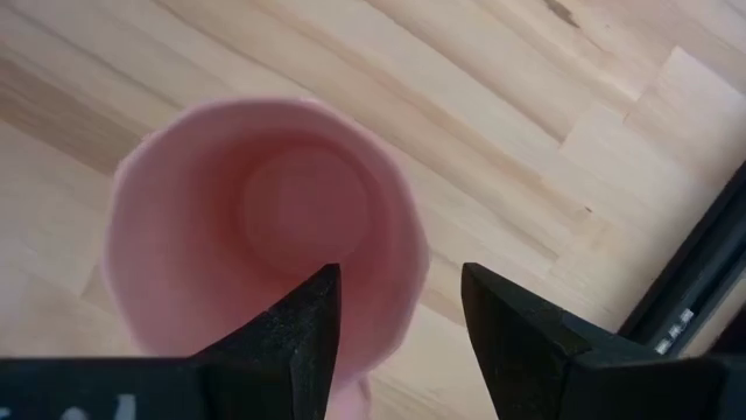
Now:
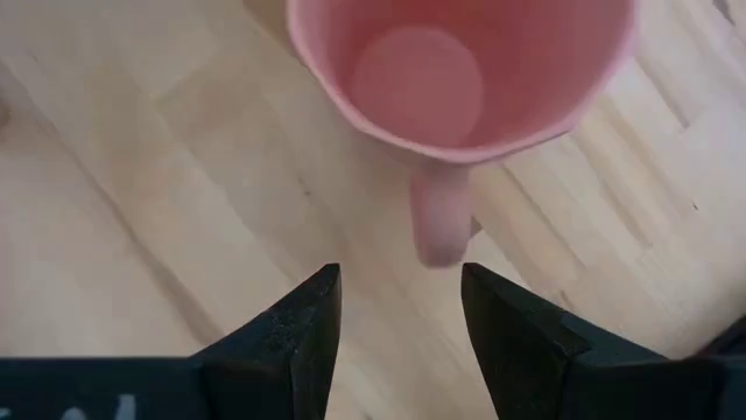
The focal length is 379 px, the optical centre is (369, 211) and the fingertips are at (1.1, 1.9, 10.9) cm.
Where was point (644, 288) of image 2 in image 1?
[562, 293]
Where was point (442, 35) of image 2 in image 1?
[311, 146]
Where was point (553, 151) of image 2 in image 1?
[448, 207]
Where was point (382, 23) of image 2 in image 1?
[255, 159]
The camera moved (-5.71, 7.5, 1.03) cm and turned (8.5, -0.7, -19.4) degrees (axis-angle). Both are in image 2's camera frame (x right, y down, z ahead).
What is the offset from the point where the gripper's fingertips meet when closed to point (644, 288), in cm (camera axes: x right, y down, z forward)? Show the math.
Match in image 1: (562, 293)
Lens distortion: small
Corrected for the turn = (562, 293) rotated by (-8.5, 0.7, 19.4) degrees = (529, 420)
Parallax in y = 420 - 288 = 132 px
Pixels from centre = 420 - 211 = 209 px
Depth = (focal length × move down - pixels from centre × move ahead) / parallax = (379 × 7.5 - 209 × 1.03) / 132 = (2842.5 - 215.27) / 132 = 2627.23 / 132 = 19.9 cm
Right of the camera ≈ 14.6 cm
Down from the camera ≈ 4.1 cm
Offset = (right, down, depth) - fingertips = (14.6, 4.1, 19.9) - (1.1, 1.9, 10.9) = (13.5, 2.2, 9.0) cm
Would the fingertips close on that exact spot? no
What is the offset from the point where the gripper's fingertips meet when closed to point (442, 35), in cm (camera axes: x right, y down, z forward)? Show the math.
Match in image 1: (311, 146)
Lens distortion: small
Corrected for the turn = (311, 146) rotated by (-8.5, 0.7, 19.4) degrees = (332, 187)
Parallax in y = 187 - 35 = 152 px
Pixels from centre = 187 - 211 = -24 px
Depth = (focal length × move down - pixels from centre × move ahead) / parallax = (379 × 7.5 - (-24) × 1.03) / 152 = (2842.5 - (-24.72)) / 152 = 2867.22 / 152 = 18.9 cm
Right of the camera = (x - centre x) × depth / focal length = (442 - 369) × 18.9 / 379 = 3.6 cm
Down from the camera = (y - centre y) × depth / focal length = (35 - 211) × 18.9 / 379 = -8.8 cm
Offset = (right, down, depth) - fingertips = (3.6, -8.8, 18.9) - (1.1, 1.9, 10.9) = (2.5, -10.7, 8.0) cm
Would the fingertips close on that exact spot? no
